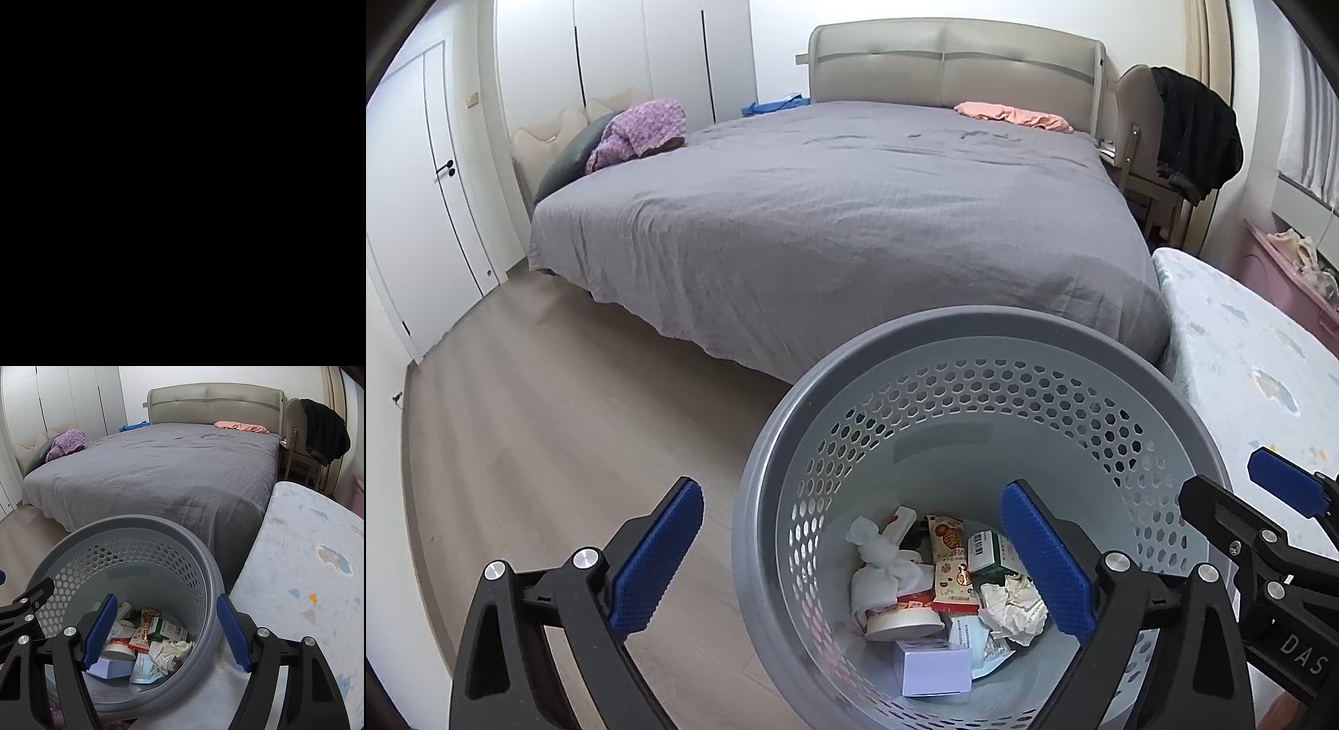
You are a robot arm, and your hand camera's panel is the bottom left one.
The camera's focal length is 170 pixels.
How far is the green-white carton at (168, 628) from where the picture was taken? Around 32.4 centimetres.
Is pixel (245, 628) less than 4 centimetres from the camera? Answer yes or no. No.
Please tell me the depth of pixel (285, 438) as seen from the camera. Around 138.1 centimetres.
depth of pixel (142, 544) Around 27.0 centimetres.
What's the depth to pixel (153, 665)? Around 28.2 centimetres.
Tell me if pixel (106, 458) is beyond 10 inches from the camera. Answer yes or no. Yes.
